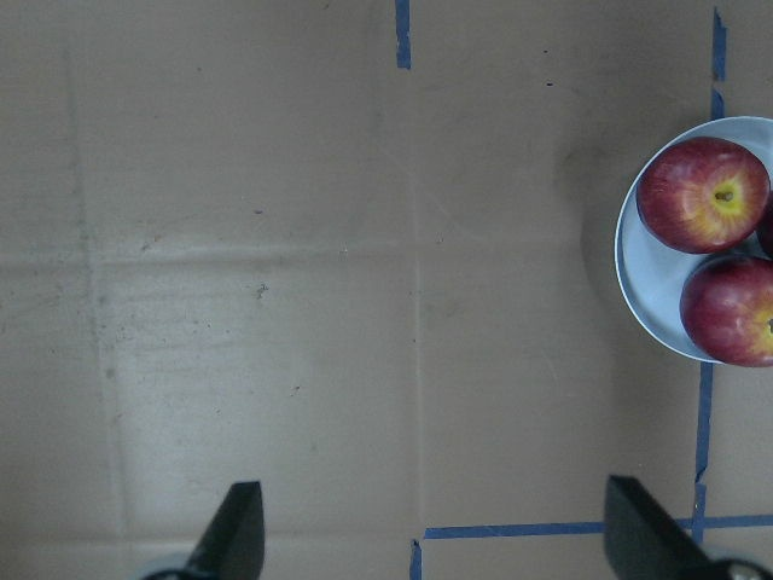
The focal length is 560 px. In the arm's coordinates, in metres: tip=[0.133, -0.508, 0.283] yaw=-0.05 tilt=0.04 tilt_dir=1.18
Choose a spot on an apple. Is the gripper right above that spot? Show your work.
Apple: at (704, 190)
Spot straight below the gripper: (403, 340)
Gap right in the image ~ 0.194 m
Gap up in the image ~ 0.105 m
Image right, in the arm's axes = (cos(yaw), sin(yaw)) = (cos(-0.05), sin(-0.05)) = (0.999, -0.050)
Image up, in the arm's axes = (-sin(yaw), cos(yaw)) = (0.050, 0.999)
Move = gap right * image right + gap up * image up = 0.194 * (0.999, -0.050) + 0.105 * (0.050, 0.999) = (0.199, 0.095) m
Goal = tip + move = (0.133, -0.508) + (0.199, 0.095) = (0.332, -0.413) m
Length of the move = sqrt(0.199**2 + 0.095**2) = 0.221 m
Lined up (within 0.02 m)? 0.221 >= 0.02, so no
